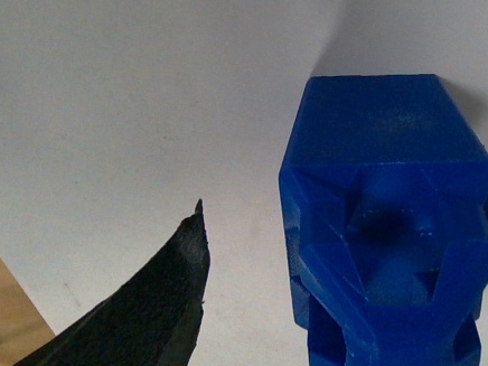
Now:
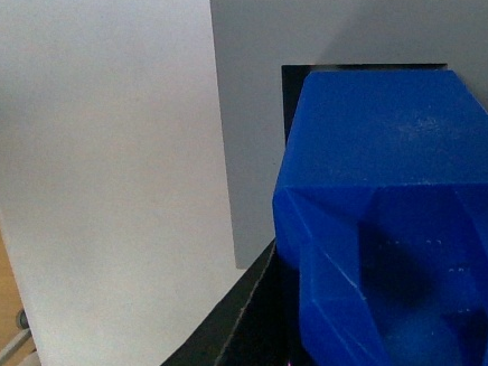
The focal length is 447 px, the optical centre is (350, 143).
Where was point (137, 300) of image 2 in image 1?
[70, 117]
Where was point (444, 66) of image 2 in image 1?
moved
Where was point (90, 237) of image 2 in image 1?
out of view
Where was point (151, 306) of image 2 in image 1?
[94, 123]
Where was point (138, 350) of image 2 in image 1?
[102, 198]
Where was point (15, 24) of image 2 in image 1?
out of view
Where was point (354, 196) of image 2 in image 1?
moved
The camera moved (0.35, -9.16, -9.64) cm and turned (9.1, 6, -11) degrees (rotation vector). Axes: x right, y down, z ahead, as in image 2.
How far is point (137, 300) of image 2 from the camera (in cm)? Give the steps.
In image 1: (70, 117)
Lens distortion: small
With the camera's turn undone = (70, 117) rotated by (-9.1, -6, 11) degrees = (7, 127)
Parallax in y = 127 - 300 = -173 px
Pixels from centre = 127 - 143 = -16 px
Depth = (focal length * move down - pixels from centre * move ahead) / parallax = (447 * (-9.16) - (-16) * (-9.64)) / (-173) = (-4094.52 - 154.24) / (-173) = -4248.76 / (-173) = 24.6 cm
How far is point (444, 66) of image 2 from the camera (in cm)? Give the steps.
In image 1: it moved, so can't triangulate
Estimated depth: about 13.0 cm
